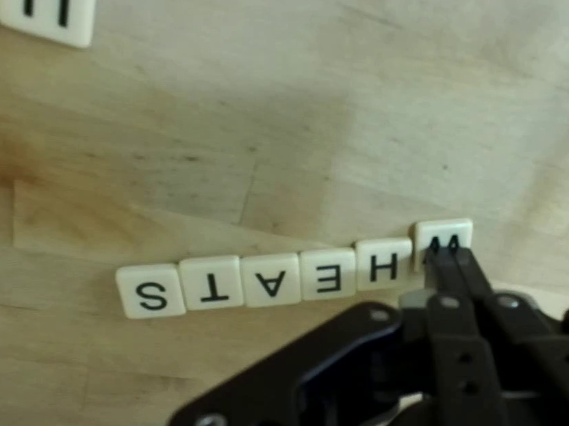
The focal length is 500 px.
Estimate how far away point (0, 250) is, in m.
0.147
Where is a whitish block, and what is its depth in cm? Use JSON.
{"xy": [149, 285], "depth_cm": 15.8}
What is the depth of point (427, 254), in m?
0.162
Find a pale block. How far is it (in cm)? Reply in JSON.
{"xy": [271, 271], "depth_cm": 16.3}
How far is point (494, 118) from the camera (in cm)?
15.0
